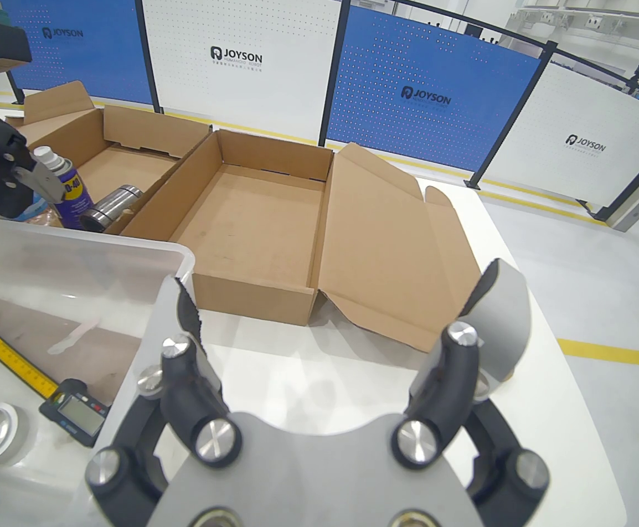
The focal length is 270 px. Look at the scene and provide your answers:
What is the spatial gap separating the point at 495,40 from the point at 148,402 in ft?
9.061

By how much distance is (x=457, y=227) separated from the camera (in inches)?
18.93

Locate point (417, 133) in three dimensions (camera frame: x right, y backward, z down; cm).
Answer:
(83.7, -221.9, -111.0)

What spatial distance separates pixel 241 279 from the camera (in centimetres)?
26.1

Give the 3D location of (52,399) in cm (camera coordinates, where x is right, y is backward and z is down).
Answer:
(-22.4, -20.5, 11.5)

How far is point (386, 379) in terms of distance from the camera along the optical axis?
28.1 cm

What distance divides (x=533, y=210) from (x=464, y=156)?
2.529 feet

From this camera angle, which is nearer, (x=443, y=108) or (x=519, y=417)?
(x=519, y=417)

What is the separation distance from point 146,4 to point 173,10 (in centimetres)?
20.3

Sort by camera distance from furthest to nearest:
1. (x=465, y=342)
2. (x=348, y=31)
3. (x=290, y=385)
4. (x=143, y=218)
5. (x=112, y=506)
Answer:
(x=348, y=31)
(x=143, y=218)
(x=290, y=385)
(x=465, y=342)
(x=112, y=506)

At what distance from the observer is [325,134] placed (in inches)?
91.56

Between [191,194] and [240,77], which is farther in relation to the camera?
[240,77]

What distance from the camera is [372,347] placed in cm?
30.3

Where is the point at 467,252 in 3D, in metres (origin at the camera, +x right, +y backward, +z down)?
(0.251, -0.441, -0.019)

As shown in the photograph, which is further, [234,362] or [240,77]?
[240,77]

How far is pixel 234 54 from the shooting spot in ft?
6.423

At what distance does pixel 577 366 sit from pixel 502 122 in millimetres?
1851

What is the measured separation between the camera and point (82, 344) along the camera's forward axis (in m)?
0.252

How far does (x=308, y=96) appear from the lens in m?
2.123

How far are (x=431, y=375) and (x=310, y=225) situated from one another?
36.0cm

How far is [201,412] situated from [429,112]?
100.53 inches

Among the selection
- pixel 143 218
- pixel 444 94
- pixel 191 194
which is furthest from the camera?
pixel 444 94

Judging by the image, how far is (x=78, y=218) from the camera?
0.316m
